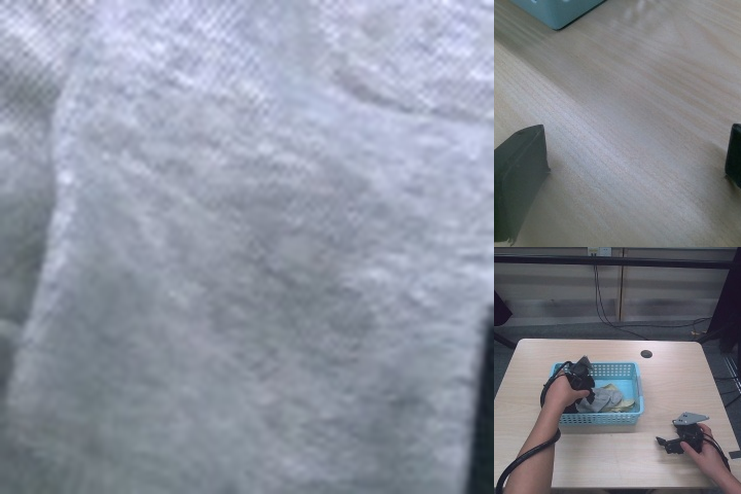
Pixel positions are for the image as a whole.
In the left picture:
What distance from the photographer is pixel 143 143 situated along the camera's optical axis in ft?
0.334

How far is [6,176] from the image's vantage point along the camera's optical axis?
0.385ft

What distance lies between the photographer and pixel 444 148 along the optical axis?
0.112 metres

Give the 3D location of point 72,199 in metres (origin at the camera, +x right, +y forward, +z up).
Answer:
(-0.017, 0.100, 0.005)

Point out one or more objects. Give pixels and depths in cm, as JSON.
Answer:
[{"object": "grey sock", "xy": [299, 190], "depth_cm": 10.4}]

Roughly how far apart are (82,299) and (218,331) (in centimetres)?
1.5

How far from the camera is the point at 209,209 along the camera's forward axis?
0.103 metres

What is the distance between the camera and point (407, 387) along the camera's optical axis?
10.8 centimetres

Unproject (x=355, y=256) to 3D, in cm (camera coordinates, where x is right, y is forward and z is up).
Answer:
(1.0, 10.6, -0.1)

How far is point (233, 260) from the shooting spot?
104 mm

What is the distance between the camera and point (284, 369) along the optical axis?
107mm

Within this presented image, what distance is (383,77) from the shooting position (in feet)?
0.383

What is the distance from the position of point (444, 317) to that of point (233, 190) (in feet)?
0.083

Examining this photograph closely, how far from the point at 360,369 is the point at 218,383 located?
14 mm
